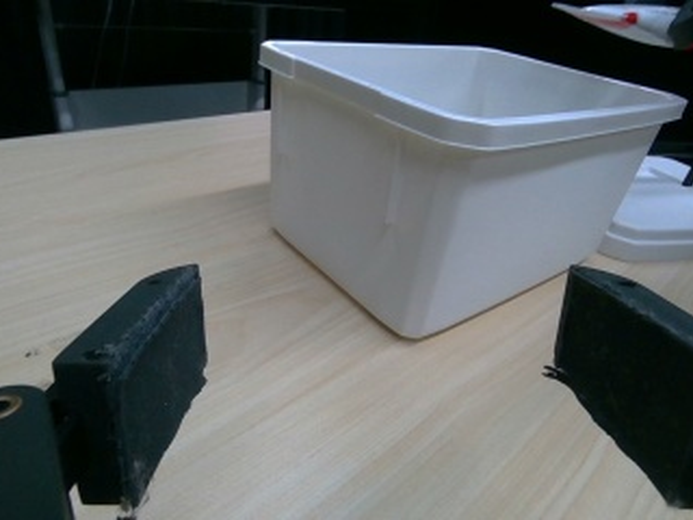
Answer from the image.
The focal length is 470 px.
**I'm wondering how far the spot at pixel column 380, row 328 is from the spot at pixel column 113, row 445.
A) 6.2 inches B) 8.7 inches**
B) 8.7 inches

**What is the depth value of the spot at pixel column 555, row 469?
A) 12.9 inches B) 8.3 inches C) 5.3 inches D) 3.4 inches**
B) 8.3 inches

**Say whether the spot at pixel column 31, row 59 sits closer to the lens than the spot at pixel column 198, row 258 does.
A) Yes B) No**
B) No

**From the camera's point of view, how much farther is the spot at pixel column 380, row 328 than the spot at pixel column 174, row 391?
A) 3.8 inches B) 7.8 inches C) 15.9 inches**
B) 7.8 inches

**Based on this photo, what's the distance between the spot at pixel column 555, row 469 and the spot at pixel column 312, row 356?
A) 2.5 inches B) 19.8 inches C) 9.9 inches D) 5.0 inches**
D) 5.0 inches

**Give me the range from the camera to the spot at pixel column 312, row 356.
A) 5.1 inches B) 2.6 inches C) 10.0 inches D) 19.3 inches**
C) 10.0 inches

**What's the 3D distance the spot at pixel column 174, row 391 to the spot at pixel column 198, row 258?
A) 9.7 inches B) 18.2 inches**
A) 9.7 inches

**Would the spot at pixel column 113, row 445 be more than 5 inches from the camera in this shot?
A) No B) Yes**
A) No

